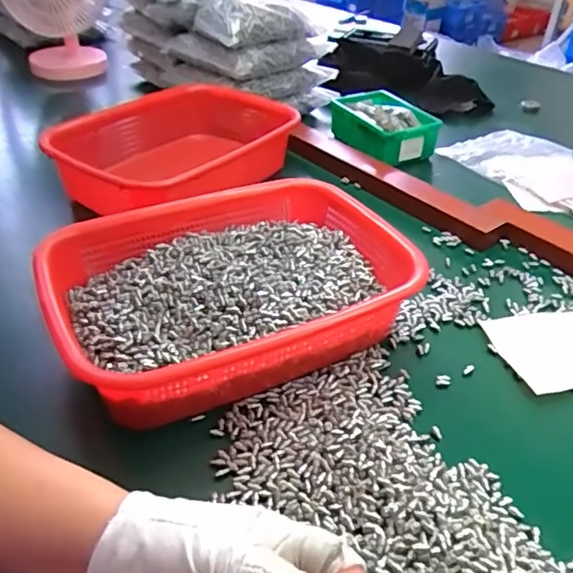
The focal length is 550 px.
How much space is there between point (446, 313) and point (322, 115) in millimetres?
502

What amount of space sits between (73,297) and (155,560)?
0.275 metres

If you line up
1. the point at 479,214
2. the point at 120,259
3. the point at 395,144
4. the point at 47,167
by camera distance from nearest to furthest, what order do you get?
the point at 120,259 → the point at 479,214 → the point at 395,144 → the point at 47,167

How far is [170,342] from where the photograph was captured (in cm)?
41.2

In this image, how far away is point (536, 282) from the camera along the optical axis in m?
0.549

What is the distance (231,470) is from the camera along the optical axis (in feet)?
1.202

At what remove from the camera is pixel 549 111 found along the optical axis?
1319mm

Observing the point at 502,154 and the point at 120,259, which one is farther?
the point at 502,154

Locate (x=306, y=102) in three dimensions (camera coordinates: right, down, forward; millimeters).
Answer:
(32, -292, 872)

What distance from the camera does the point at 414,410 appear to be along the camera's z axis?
1.362 feet

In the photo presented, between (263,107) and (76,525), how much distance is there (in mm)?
588

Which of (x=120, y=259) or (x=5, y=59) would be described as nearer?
(x=120, y=259)

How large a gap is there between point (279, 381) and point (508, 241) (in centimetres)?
32.9

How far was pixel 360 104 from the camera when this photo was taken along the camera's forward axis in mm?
809

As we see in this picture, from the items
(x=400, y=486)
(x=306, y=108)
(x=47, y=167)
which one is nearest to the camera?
(x=400, y=486)

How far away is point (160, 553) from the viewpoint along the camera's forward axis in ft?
0.780

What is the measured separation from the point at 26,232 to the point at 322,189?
1168 millimetres

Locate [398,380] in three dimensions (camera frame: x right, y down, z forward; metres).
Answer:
(0.088, 0.075, 0.434)

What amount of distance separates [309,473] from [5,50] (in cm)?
114.8

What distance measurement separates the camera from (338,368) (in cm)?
43.8

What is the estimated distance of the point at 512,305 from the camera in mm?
516

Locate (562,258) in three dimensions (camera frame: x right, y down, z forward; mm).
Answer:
(286, -29, 569)

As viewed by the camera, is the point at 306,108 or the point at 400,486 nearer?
the point at 400,486
